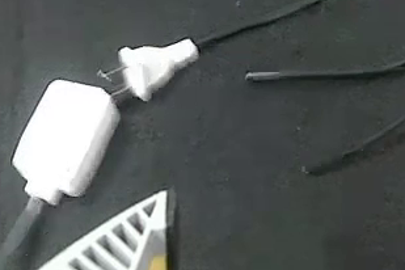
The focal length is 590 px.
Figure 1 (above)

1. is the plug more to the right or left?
left
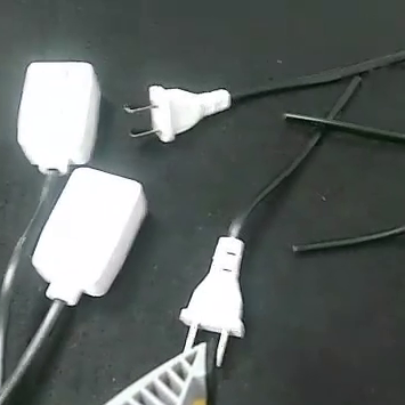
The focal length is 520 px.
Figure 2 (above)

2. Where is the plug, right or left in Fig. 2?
left
